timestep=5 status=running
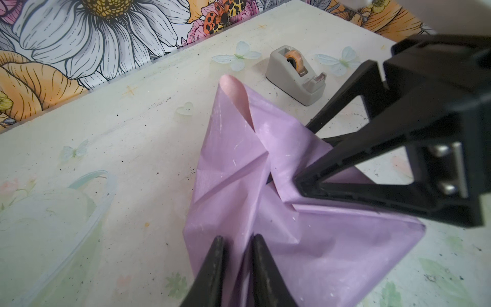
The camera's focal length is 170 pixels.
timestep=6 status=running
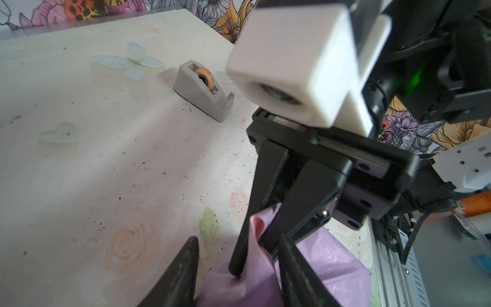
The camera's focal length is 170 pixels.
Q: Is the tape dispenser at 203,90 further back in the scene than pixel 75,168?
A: Yes.
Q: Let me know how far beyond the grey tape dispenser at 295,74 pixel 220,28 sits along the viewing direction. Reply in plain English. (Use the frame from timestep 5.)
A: Pixel 220,28 is 7.5 inches farther back.
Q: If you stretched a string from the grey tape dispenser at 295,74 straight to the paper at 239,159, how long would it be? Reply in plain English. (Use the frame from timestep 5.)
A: Somewhere around 10.9 inches.
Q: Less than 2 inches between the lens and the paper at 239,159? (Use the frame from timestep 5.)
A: No.
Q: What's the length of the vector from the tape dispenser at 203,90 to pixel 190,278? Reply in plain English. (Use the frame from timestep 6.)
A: Looks like 11.6 inches.
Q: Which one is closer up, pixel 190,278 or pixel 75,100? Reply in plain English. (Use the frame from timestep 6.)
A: Pixel 190,278 is nearer the lens.
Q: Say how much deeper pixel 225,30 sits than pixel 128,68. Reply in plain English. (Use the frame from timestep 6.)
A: by 12.1 inches
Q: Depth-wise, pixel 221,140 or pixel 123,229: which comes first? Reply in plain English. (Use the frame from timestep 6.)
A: Pixel 123,229 is in front.
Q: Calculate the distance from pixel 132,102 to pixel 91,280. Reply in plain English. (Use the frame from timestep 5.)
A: That's roughly 10.8 inches.
